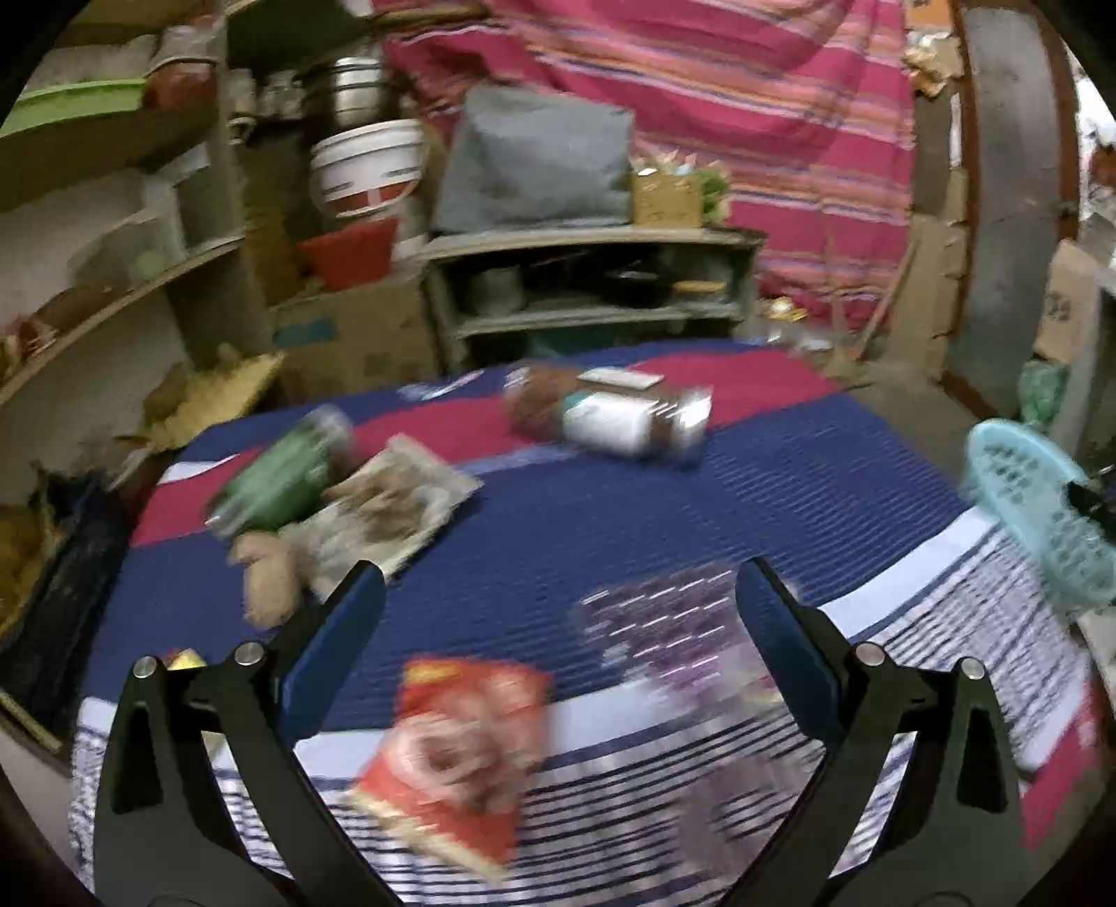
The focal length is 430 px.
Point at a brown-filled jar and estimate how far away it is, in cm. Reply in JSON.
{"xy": [614, 411], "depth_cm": 29.4}
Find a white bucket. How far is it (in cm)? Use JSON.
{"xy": [362, 171], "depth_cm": 81.3}
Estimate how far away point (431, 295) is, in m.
0.888
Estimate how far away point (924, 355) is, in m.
1.350
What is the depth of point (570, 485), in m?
0.301
